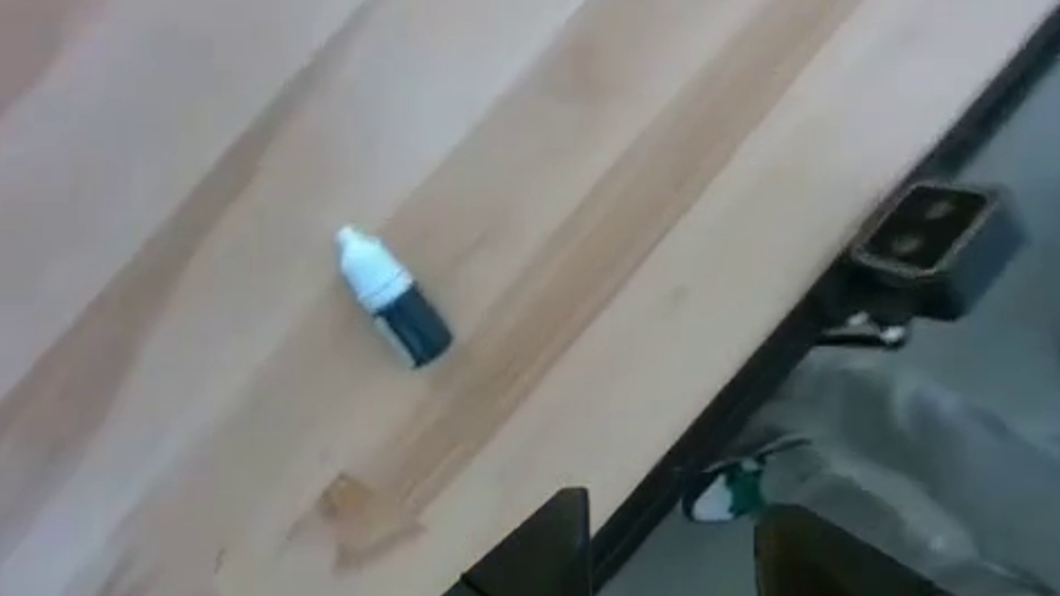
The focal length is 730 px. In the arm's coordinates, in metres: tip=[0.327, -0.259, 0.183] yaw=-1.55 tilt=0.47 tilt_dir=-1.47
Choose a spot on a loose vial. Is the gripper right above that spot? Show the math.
Loose vial: pixel (394, 302)
Going straight down, the gripper lands at: (440, 331)
Error right in the image ≈ -0.014 m
Error up in the image ≈ 0.010 m
Image right, in the arm's axes = (cos(yaw), sin(yaw)) = (cos(-1.55), sin(-1.55)) = (0.021, -1.000)
Image up, in the arm's axes = (-sin(yaw), cos(yaw)) = (1.000, 0.021)
Move = error right · image right + error up · image up = -0.014 · (0.021, -1.000) + 0.010 · (1.000, 0.021) = (0.010, 0.014) m
Target = tip + move = (0.327, -0.259) + (0.010, 0.014) = (0.337, -0.245) m
Distance to move = √(0.010² + 0.014²) = 0.017 m
Lined up (within 0.02 m)? 0.017 < 0.02, so yes
